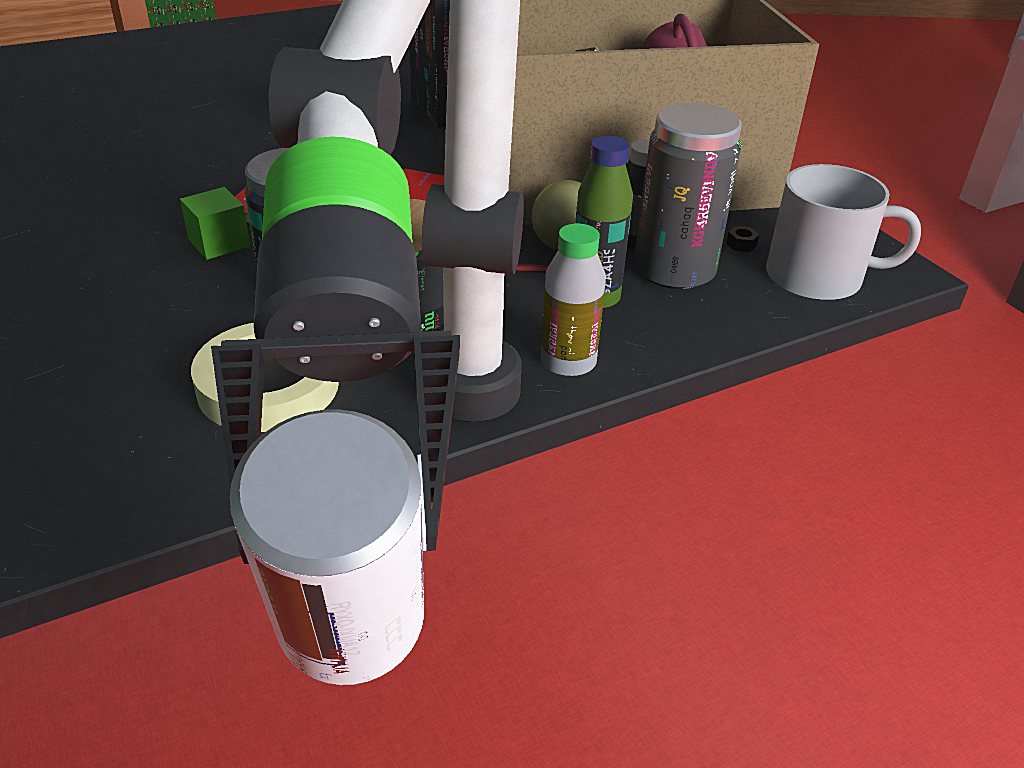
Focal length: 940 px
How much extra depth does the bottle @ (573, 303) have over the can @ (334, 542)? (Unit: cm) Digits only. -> 39.7
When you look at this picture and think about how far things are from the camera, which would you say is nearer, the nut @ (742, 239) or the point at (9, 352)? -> point at (9, 352)
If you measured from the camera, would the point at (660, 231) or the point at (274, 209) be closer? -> point at (274, 209)
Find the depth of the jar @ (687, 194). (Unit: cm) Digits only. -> 79.2
